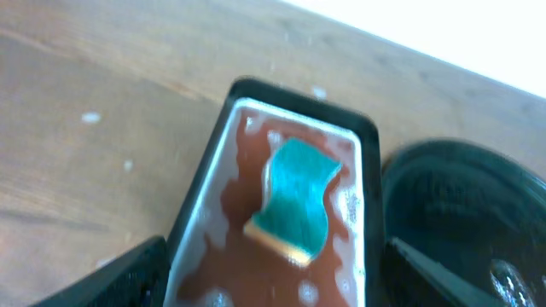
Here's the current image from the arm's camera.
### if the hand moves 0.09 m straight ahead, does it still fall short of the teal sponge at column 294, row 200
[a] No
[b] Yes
b

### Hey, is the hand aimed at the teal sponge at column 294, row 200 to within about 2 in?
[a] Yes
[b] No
b

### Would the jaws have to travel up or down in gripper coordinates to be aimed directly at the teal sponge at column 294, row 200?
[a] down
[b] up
a

